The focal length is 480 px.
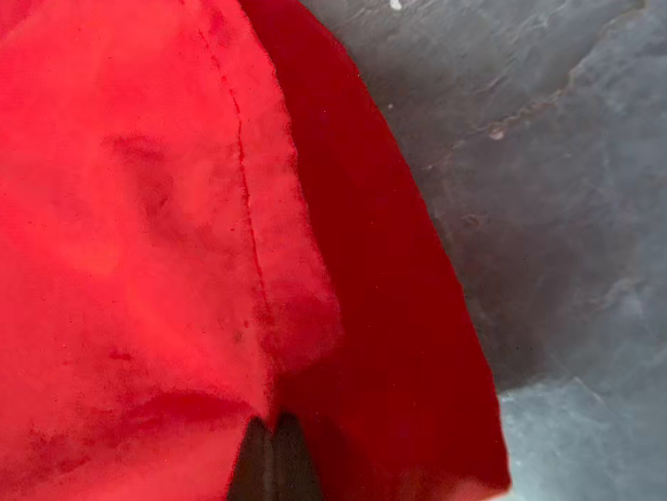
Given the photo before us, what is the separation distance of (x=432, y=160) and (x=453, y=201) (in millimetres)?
16

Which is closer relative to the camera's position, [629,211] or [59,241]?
[629,211]

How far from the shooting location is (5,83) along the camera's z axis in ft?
0.839

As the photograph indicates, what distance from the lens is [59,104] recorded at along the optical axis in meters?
0.235

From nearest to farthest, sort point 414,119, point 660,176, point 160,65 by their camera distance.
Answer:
point 660,176 < point 414,119 < point 160,65

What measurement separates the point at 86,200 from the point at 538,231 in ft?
0.632

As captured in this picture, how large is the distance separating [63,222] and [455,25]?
19.7cm

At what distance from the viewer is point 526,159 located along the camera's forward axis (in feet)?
0.561

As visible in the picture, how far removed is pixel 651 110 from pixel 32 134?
0.282 metres

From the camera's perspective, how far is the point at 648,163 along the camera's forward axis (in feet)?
0.518

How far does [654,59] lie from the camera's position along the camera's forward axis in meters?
0.157

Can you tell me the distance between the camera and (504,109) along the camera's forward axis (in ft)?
0.569

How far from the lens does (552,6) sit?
0.168m

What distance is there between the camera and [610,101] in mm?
162

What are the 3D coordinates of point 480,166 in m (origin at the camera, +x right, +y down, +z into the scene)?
(0.051, -0.029, 0.176)

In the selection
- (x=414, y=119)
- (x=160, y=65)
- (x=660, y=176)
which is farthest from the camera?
(x=160, y=65)

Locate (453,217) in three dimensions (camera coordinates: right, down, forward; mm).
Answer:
(41, -13, 180)

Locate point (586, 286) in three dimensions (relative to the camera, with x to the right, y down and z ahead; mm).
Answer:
(77, 8, 165)

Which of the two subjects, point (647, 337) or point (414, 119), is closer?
point (647, 337)

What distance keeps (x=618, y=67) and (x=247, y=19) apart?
134 mm

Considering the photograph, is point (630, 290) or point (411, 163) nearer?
point (630, 290)

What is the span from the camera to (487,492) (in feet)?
0.516
